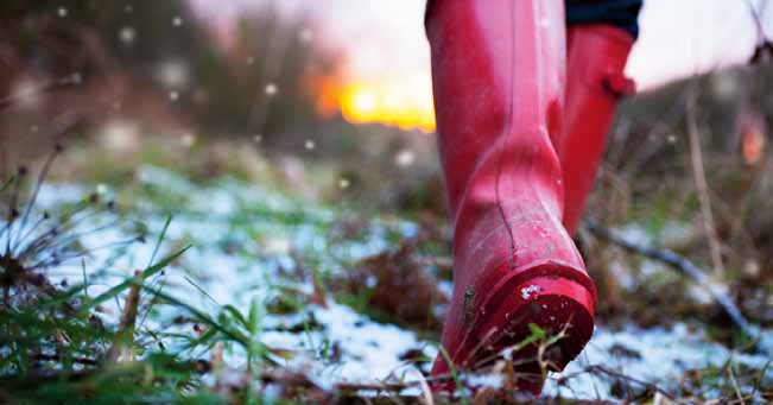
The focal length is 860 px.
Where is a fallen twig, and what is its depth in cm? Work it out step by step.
Position in the image: (678, 266)
Endpoints: (585, 221), (755, 330)
Apparent span = √((755 - 585)² + (330 - 221)²) = 202 px
Real span ≈ 32.3 cm
Depth = focal length × real span / apparent span = 860 × 32.3 / 202 = 137.5 cm
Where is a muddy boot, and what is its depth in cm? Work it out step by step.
Position in the image: (589, 107)
Endpoints: (570, 233), (603, 26)
Apparent span = √((603 - 570)² + (233 - 26)²) = 210 px
Real span ≈ 26.5 cm
Depth = focal length × real span / apparent span = 860 × 26.5 / 210 = 108.5 cm
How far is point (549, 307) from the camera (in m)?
0.79
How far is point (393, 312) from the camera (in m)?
1.22
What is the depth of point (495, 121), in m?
0.90
